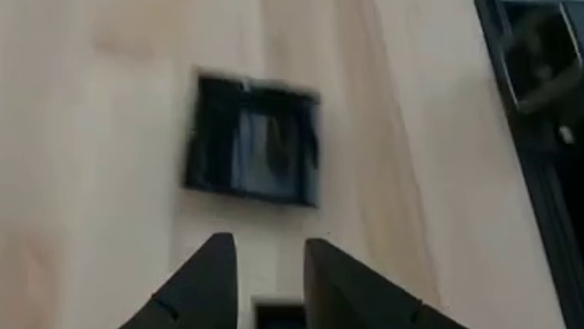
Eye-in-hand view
Operator: How far is the spot at pixel column 475, row 152 from where the picture was taken?
a) 63.6 centimetres b) 28.9 centimetres
Robot: b) 28.9 centimetres
Operator: How much farther away does the spot at pixel column 420, row 50 sit than the spot at pixel column 313, row 229?
a) 6.7 centimetres b) 9.9 centimetres
Robot: a) 6.7 centimetres
Operator: Estimate the camera's range to the spot at pixel column 354, row 150.
a) 78.6 centimetres b) 26.7 centimetres c) 134.8 centimetres d) 45.8 centimetres
Robot: b) 26.7 centimetres
Operator: How far off is the spot at pixel column 102, row 16 from whoever took this picture?
a) 25.8 centimetres b) 6.3 centimetres c) 3.1 centimetres d) 12.7 centimetres
Robot: a) 25.8 centimetres
Operator: Less than 53 centimetres between the lens and the spot at pixel column 378, row 123?
a) No b) Yes
Robot: b) Yes
Operator: Guess how far the spot at pixel column 250, row 79 is from the lens.
a) 25.0 centimetres b) 49.0 centimetres
Robot: a) 25.0 centimetres
Operator: I'd like to know the distance between the spot at pixel column 354, row 150 and the spot at pixel column 420, row 50.
a) 2.3 centimetres b) 4.3 centimetres c) 8.3 centimetres
Robot: c) 8.3 centimetres
Operator: Compute the norm of the vector from the spot at pixel column 313, row 229 to the spot at pixel column 475, row 152.
a) 10.5 centimetres b) 20.3 centimetres c) 5.4 centimetres d) 39.3 centimetres
Robot: a) 10.5 centimetres
